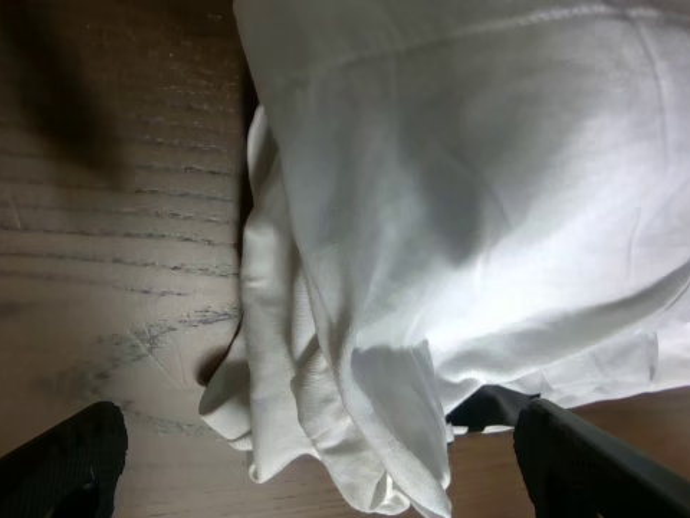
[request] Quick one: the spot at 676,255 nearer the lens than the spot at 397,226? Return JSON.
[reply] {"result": false}
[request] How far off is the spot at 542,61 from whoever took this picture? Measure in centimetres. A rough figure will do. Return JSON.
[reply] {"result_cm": 11}
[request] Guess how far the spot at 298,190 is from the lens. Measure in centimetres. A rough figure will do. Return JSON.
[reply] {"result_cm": 10}
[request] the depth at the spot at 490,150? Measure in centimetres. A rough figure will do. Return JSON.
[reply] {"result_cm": 11}
